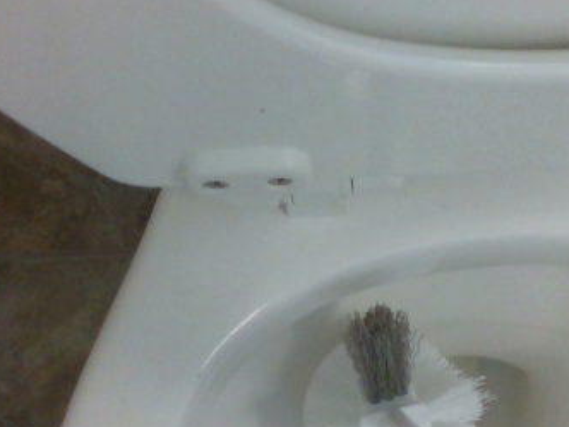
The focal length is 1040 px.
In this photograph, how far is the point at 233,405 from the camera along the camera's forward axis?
0.416m

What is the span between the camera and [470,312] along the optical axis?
50.1 cm

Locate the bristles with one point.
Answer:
(381,357)

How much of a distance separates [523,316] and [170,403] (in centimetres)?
21.7

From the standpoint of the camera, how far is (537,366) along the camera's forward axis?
556 mm

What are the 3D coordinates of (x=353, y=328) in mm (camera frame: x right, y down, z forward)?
(30, 49, 443)

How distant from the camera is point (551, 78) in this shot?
272 mm

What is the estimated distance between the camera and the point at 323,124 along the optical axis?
29.2 cm

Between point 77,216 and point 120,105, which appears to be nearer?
point 120,105

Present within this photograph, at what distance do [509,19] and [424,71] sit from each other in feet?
0.082

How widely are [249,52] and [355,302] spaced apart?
20.4 cm

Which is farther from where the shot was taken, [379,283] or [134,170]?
[379,283]

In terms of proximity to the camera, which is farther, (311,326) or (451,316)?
(451,316)

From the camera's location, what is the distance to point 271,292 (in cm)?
36.0

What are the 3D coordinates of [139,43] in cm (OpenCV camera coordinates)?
(-3.5, -4.1, 25.3)

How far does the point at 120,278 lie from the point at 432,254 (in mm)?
448

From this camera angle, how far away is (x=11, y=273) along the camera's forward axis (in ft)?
2.498

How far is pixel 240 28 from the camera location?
248 mm
